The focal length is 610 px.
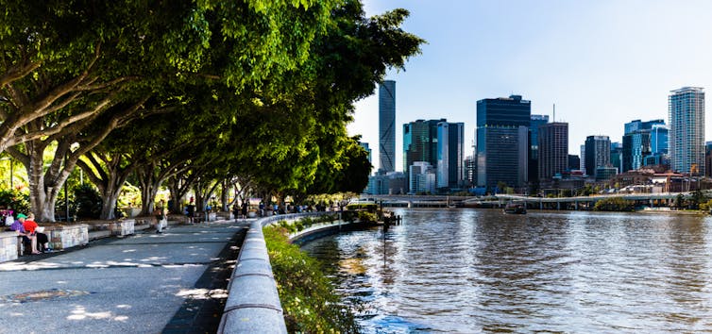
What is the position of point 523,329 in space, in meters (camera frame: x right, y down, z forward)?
(4.81, 4.68, 17.41)

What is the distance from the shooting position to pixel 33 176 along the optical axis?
74.9 ft

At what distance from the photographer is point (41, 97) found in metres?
17.9

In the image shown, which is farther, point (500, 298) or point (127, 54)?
point (500, 298)

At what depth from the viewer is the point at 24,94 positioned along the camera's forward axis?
20.0 m

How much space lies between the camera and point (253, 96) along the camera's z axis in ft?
79.9

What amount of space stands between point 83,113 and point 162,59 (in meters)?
6.97

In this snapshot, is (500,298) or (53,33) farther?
(500,298)

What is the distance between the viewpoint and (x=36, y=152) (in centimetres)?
2300

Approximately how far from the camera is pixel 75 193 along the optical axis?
3928 cm

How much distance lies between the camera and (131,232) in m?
29.1

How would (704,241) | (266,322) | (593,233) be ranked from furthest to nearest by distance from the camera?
(593,233), (704,241), (266,322)

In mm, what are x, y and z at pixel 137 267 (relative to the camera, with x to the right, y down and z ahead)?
(-5399, 2484, 14969)

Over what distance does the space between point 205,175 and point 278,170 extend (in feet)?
28.1

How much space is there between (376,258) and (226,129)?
39.6ft

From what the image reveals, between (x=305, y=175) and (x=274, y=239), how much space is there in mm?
25427

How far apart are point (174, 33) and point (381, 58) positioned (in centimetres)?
1412

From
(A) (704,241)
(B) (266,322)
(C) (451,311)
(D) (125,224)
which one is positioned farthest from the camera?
(A) (704,241)

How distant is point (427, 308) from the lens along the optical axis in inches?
797

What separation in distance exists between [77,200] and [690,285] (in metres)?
34.7

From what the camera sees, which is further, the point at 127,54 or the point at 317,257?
the point at 317,257

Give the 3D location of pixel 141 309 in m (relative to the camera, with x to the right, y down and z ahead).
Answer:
(-3.33, 2.21, 9.38)

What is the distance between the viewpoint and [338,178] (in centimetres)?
7681
